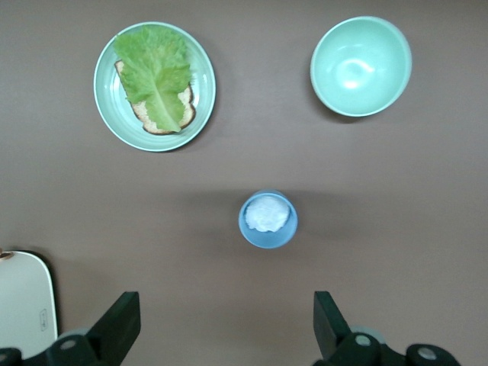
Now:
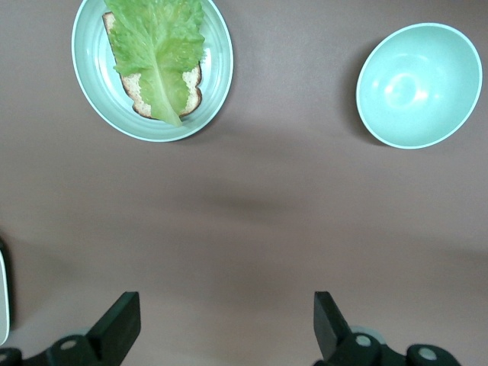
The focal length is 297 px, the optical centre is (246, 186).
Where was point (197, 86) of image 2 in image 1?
[191, 102]
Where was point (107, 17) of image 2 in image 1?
[117, 64]
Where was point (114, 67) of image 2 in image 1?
[126, 98]
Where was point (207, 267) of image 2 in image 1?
[222, 258]
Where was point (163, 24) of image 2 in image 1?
[158, 60]
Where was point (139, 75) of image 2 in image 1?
[145, 102]
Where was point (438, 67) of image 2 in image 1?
[374, 50]
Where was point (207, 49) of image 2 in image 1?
[194, 74]
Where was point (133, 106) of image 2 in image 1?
[143, 126]
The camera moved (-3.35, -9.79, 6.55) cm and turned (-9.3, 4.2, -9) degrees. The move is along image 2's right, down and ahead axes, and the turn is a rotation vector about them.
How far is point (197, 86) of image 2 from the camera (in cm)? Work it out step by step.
In image 1: (191, 102)
Lens distortion: small
Corrected for the turn = (191, 102) rotated by (9.3, -4.2, 9) degrees = (183, 35)
Disparity in y = 35 - 86 = -51 px
Pixels from centre = 35 - 186 = -151 px
Depth = (focal length · move down - pixels from centre · move ahead) / disparity = (297 · (-9.79) - (-151) · 6.55) / (-51) = (-2907.63 - (-989.05)) / (-51) = -1918.58 / (-51) = 37.6 cm
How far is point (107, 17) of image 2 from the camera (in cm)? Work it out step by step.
In image 1: (117, 64)
Lens distortion: small
Corrected for the turn = (117, 64) rotated by (9.3, -4.2, 9) degrees = (104, -26)
Disparity in y = -26 - 17 = -43 px
Pixels from centre = -26 - 186 = -212 px
Depth = (focal length · move down - pixels from centre · move ahead) / disparity = (297 · (-9.79) - (-212) · 6.55) / (-43) = (-2907.63 - (-1388.6)) / (-43) = -1519.03 / (-43) = 35.3 cm
